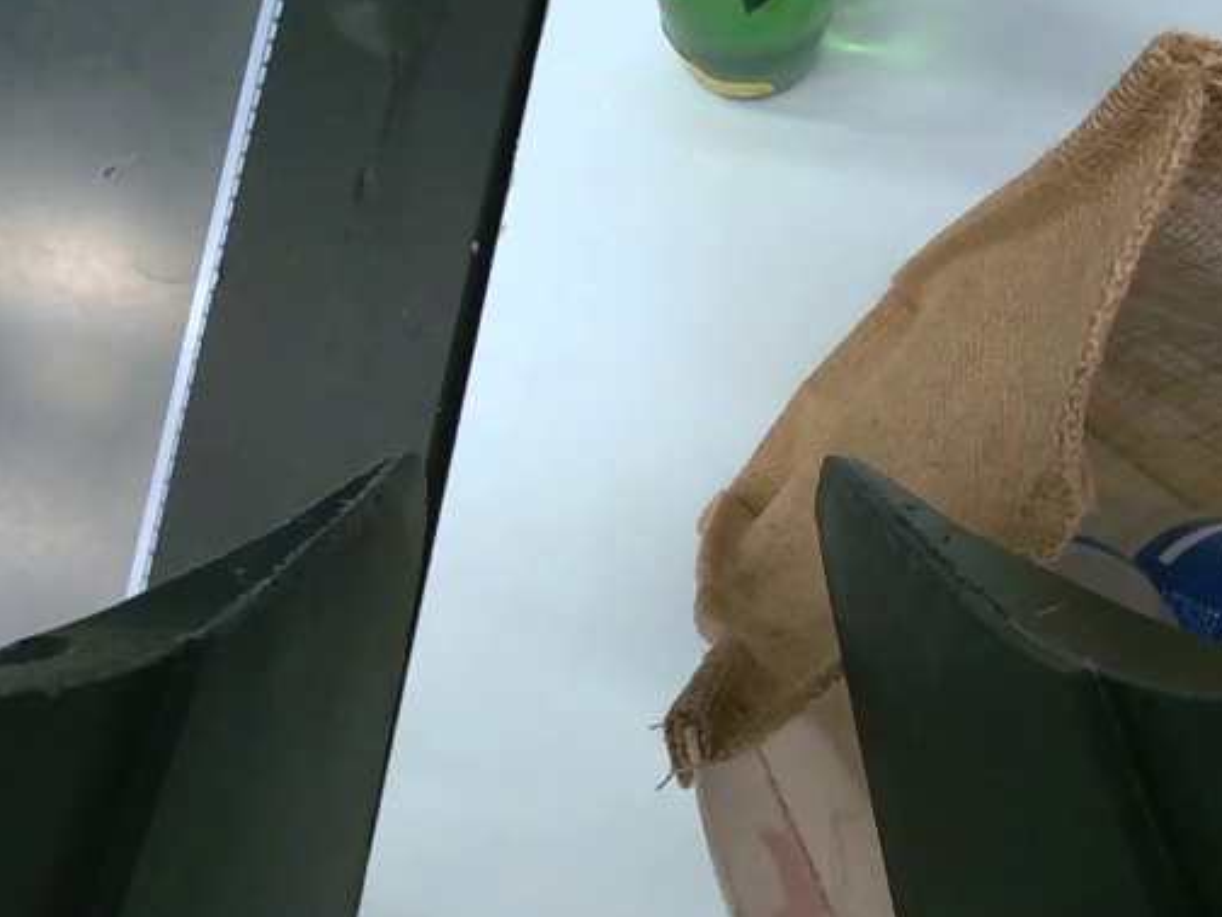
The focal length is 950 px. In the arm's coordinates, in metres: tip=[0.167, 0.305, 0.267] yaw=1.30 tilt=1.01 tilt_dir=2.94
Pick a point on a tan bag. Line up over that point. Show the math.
Tan bag: pixel (1201, 343)
Spot straight below the gripper: (694, 477)
Error right in the picture: about 0.156 m
Error up in the picture: about 0.038 m
Picture right, in the arm's axes = (cos(yaw), sin(yaw)) = (cos(1.30), sin(1.30)) = (0.267, 0.964)
Picture up, in the arm's axes = (-sin(yaw), cos(yaw)) = (-0.964, 0.267)
Move = error right * picture right + error up * picture up = 0.156 * (0.267, 0.964) + 0.038 * (-0.964, 0.267) = (0.005, 0.161) m
New position = tip + move = (0.167, 0.305) + (0.005, 0.161) = (0.172, 0.466) m
Distance to move = sqrt(0.005^2 + 0.161^2) = 0.161 m
Lined up before the move (within 0.02 m)? 0.161 >= 0.02, so no
